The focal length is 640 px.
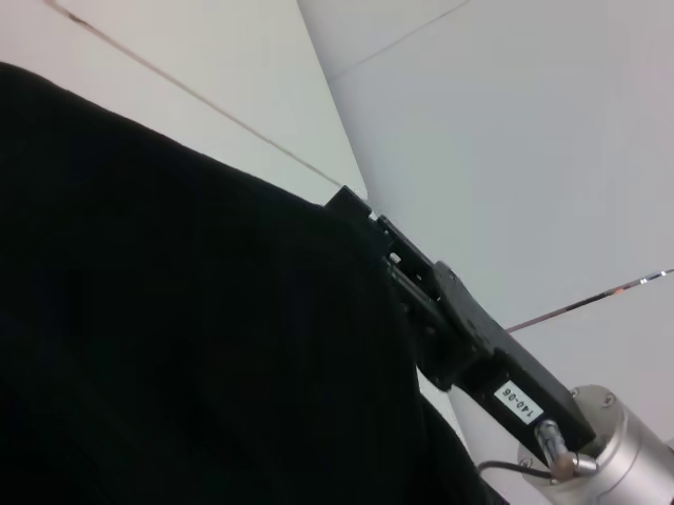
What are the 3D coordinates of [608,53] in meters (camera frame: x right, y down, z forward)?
(0.276, -0.202, 0.645)

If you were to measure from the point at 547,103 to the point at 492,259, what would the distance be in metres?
0.169

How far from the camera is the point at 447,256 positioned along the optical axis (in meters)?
0.690

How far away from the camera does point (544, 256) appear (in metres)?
0.652

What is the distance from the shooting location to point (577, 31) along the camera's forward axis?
0.658 metres

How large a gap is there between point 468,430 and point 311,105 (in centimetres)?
37.1

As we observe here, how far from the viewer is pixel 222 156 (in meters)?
0.410

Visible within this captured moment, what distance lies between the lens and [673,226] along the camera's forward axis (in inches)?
24.02

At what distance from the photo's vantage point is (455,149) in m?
0.698

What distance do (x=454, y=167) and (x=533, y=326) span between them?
18.7 centimetres

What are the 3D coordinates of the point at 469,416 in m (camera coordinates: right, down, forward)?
(0.143, 0.166, 0.666)

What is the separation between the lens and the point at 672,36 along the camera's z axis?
0.623 m

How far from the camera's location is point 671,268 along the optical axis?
608 mm

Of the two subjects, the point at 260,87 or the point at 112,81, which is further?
the point at 260,87

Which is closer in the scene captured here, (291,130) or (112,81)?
(112,81)

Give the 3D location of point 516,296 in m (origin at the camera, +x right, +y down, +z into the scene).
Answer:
(0.190, 0.041, 0.659)

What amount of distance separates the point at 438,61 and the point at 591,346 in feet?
1.122

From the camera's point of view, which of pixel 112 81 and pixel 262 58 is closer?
pixel 112 81

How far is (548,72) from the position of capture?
2.186ft

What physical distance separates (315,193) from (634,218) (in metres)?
0.315

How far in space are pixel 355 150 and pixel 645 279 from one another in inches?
13.07
